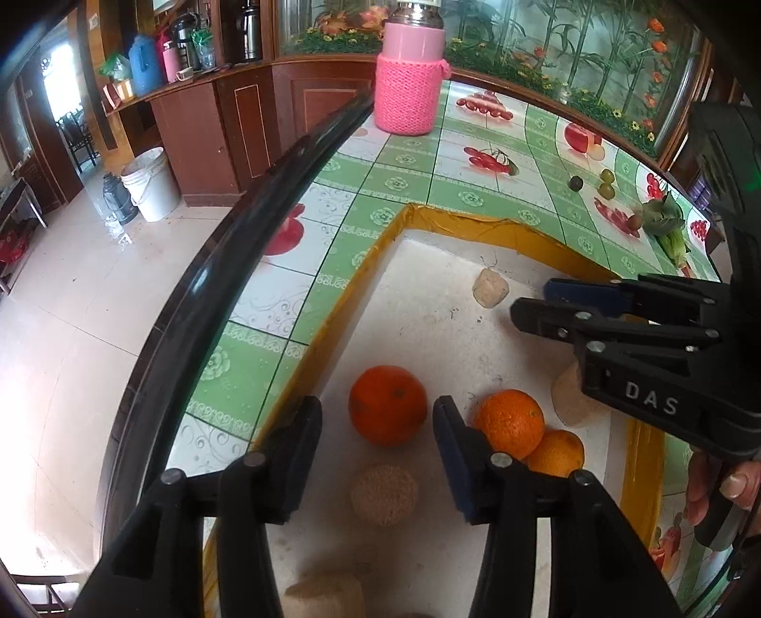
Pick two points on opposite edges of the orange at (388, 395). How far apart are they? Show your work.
Real span ≈ 3.5 cm
Opposite edges: (388, 365), (388, 447)
Apparent span = 447 − 365 = 82 px
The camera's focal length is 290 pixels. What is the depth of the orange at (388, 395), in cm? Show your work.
Distance = focal length × real span ÷ apparent span = 290 × 3.5 ÷ 82 = 12.4 cm
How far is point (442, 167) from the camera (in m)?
0.261
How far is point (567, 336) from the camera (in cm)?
11.4
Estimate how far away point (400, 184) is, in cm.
23.8
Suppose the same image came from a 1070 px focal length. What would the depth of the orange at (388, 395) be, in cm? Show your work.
Distance = focal length × real span ÷ apparent span = 1070 × 3.5 ÷ 82 = 45.7 cm
